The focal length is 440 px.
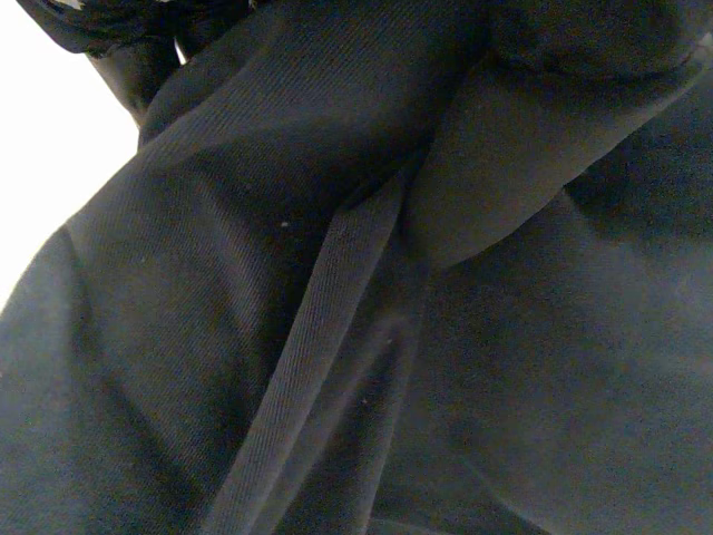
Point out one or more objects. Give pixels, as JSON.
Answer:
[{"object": "dark garment", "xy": [279, 336]}]

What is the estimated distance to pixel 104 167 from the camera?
1.736 ft

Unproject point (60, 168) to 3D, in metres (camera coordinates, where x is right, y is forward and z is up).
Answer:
(-0.352, 0.514, 0.122)

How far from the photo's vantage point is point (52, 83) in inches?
20.81

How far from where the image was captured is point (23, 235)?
487 millimetres

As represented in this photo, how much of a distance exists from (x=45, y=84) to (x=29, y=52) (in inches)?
1.68

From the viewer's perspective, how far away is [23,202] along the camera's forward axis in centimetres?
49.5

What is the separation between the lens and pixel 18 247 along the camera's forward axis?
0.48m

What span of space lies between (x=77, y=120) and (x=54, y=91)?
4.3 cm

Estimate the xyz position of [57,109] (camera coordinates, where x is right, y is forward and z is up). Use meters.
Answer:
(-0.363, 0.524, 0.196)

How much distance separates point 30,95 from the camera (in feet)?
1.70

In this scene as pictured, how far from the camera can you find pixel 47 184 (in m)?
0.51

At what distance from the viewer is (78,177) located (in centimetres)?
51.9
